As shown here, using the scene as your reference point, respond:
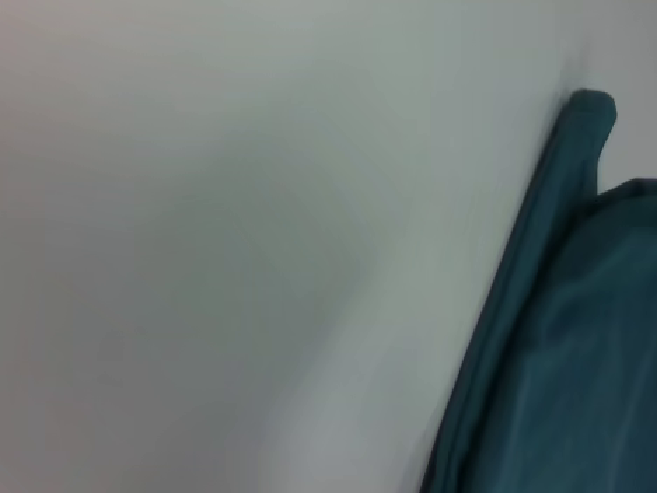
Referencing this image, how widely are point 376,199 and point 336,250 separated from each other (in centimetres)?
2.0

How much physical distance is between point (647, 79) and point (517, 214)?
237mm

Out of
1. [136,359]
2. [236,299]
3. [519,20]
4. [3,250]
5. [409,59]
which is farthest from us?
[519,20]

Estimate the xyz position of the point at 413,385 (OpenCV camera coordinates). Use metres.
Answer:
(0.020, 0.033, 0.203)

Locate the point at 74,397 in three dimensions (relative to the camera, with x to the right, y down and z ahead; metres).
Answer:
(-0.032, 0.019, 0.106)

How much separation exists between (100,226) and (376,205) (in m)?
0.08

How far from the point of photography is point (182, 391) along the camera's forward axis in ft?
0.41

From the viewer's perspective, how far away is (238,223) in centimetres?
13.7

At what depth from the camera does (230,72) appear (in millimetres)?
134

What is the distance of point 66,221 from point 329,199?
6.8cm

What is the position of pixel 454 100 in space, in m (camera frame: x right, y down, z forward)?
(0.032, -0.038, 0.222)

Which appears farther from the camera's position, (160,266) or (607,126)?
(607,126)

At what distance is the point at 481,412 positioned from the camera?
0.791 ft

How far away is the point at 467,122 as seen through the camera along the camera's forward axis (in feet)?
0.76

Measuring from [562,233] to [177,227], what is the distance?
0.21 metres

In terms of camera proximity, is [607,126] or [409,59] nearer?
[409,59]

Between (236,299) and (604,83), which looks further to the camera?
(604,83)

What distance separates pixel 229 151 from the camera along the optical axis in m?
0.13

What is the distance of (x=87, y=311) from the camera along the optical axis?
0.353 ft

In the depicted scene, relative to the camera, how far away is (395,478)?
0.642 ft

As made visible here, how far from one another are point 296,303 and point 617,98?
0.979 ft

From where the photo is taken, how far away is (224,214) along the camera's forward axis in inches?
5.25

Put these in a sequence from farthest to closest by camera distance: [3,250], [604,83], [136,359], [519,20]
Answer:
[604,83]
[519,20]
[136,359]
[3,250]
